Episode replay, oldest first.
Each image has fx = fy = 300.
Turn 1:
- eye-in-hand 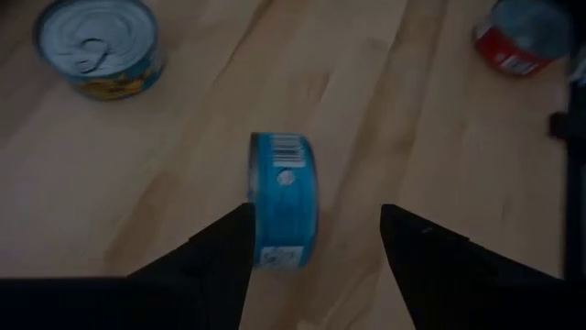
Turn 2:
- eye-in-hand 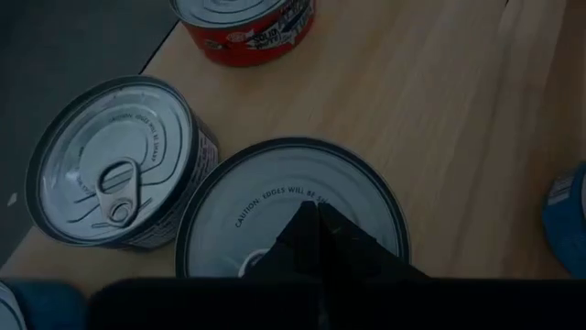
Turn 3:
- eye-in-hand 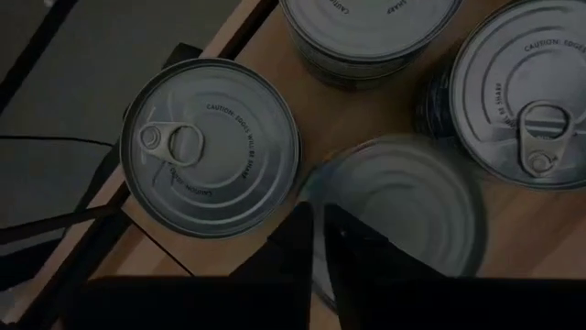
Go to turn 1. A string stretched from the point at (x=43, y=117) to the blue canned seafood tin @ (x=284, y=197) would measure 215 mm.
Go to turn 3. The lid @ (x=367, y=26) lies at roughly 132 mm from the camera.
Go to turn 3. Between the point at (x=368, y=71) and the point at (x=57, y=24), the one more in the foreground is the point at (x=368, y=71).
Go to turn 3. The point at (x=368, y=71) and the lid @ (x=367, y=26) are 24 mm apart.
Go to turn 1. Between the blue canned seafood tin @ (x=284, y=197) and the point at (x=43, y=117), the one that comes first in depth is the blue canned seafood tin @ (x=284, y=197).
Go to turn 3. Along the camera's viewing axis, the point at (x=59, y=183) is 937 mm out.
